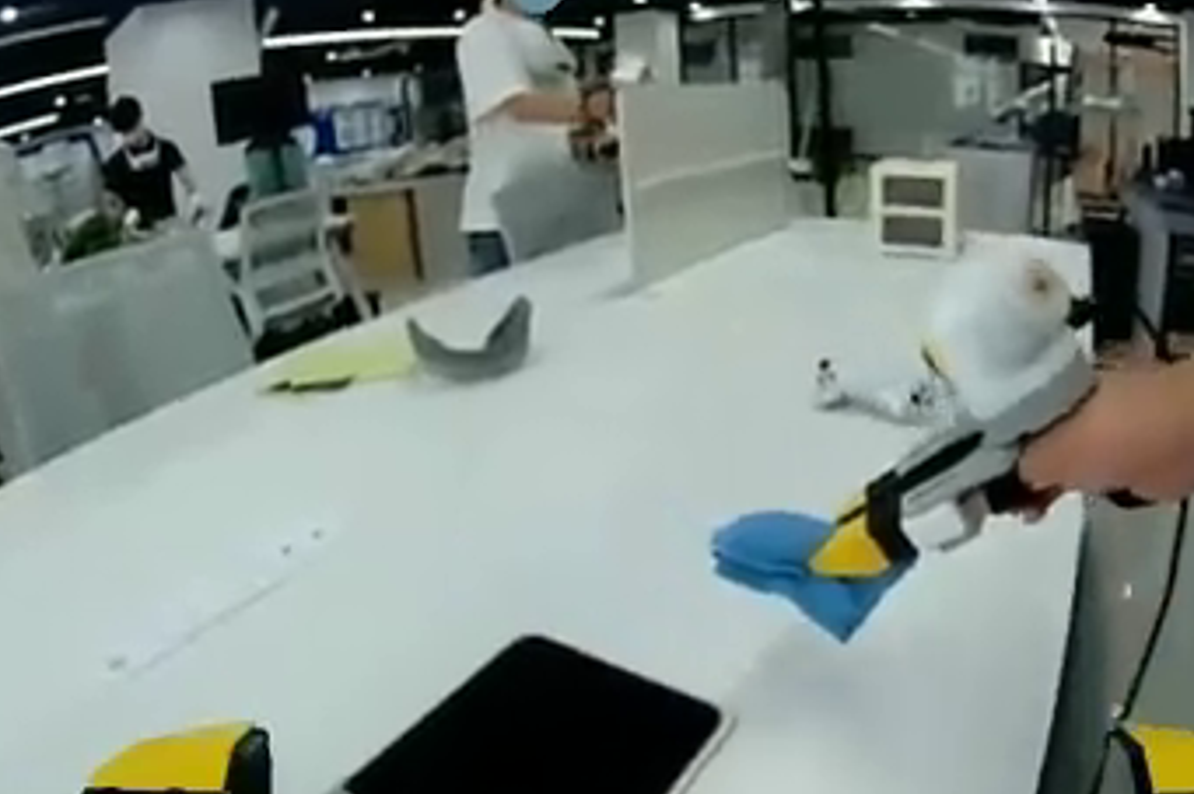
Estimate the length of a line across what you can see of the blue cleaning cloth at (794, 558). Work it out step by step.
True size ~ 9.6 cm
Edge pixels: (729, 523), (876, 604)
Size in pixels = sqrt((876 - 729)**2 + (604 - 523)**2) = 168 px
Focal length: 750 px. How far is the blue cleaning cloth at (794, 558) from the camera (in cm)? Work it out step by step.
Distance = focal length * true size / size in pixels = 750 * 9.6 / 168 = 42.9 cm
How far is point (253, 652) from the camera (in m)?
0.474
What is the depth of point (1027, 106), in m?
4.977
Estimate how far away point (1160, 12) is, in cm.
480.5
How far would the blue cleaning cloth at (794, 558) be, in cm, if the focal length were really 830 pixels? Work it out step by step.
Distance = focal length * true size / size in pixels = 830 * 9.6 / 168 = 47.4 cm
